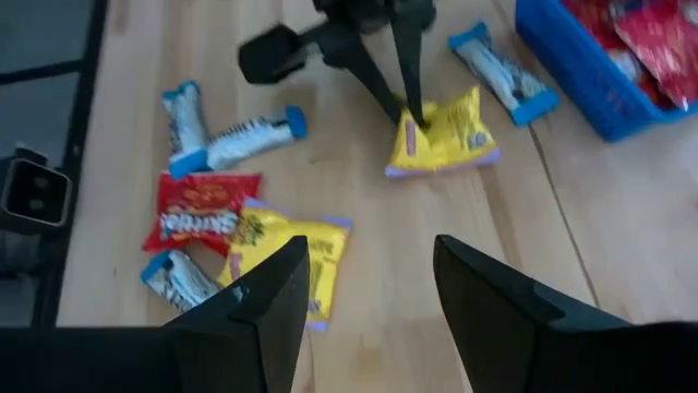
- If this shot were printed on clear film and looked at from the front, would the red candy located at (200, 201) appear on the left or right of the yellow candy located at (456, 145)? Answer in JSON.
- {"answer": "left"}
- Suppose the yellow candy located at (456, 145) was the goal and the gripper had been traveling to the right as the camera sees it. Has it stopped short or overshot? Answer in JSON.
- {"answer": "stopped short"}
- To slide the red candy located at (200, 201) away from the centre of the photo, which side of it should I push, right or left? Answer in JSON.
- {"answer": "right"}
